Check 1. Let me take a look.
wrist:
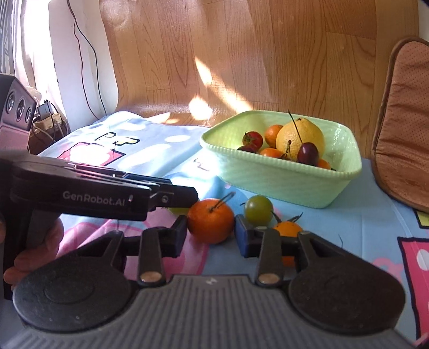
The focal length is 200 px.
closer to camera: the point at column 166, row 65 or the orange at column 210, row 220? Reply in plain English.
The orange at column 210, row 220, I think.

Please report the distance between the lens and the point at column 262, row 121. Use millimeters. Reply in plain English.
About 320 mm.

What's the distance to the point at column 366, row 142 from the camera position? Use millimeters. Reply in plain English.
278 mm from the camera.

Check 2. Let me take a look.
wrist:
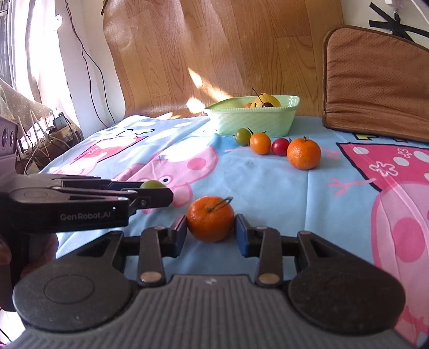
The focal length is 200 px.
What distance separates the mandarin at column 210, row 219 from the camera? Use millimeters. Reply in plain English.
Its depth is about 133 mm.

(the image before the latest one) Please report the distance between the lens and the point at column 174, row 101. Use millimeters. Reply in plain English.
478 mm or so.

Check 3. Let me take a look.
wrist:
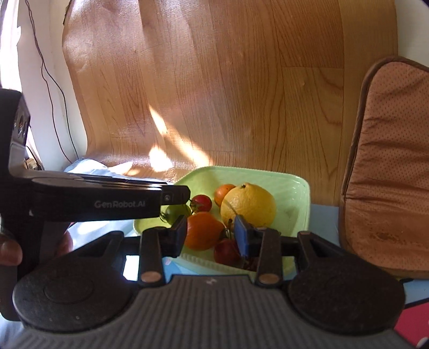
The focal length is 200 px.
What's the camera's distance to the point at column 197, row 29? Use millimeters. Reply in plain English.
253 mm from the camera.

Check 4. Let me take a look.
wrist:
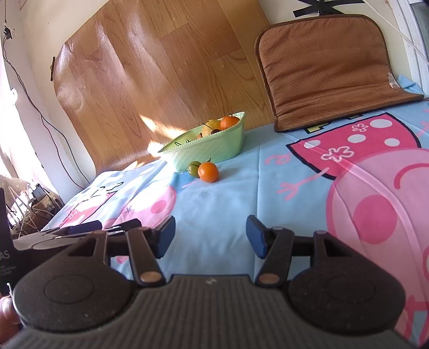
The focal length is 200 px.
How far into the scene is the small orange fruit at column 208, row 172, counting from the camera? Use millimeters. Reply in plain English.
Roughly 287 mm.

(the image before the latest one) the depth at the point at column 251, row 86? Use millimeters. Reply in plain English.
Depth: 274 mm.

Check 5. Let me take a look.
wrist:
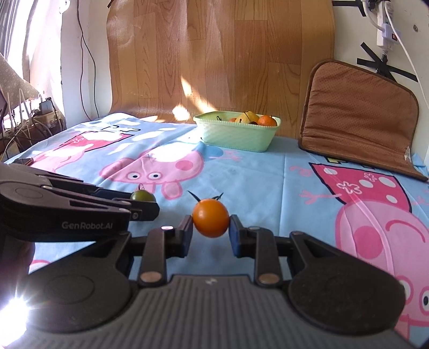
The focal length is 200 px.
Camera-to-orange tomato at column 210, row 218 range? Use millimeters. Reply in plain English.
Its depth is about 133 mm.

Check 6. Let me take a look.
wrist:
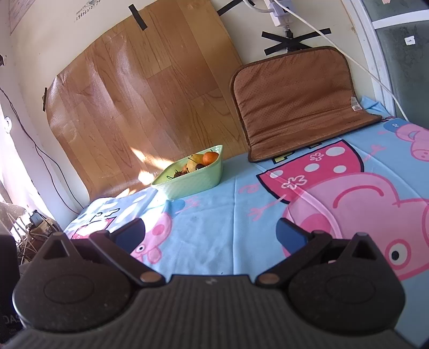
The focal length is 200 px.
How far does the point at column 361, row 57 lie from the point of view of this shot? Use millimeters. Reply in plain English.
The depth is 421 mm.

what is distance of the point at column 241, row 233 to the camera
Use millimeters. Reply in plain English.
Its depth is about 263 mm.

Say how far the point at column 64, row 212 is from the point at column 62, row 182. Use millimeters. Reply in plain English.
Roughly 142 mm.

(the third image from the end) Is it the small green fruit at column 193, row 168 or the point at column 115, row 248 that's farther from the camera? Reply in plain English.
Looks like the small green fruit at column 193, row 168.

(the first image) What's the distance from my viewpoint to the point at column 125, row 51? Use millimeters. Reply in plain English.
467 mm or so.

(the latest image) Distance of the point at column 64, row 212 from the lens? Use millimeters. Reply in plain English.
The depth is 755 mm.

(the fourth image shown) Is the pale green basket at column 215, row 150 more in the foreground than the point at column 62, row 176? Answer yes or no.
Yes

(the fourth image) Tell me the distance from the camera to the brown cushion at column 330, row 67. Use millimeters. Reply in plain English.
About 375 mm.

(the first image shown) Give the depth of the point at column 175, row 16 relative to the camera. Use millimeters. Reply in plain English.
Close to 342 mm.

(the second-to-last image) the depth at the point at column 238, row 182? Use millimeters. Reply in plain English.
It's about 267 mm away.

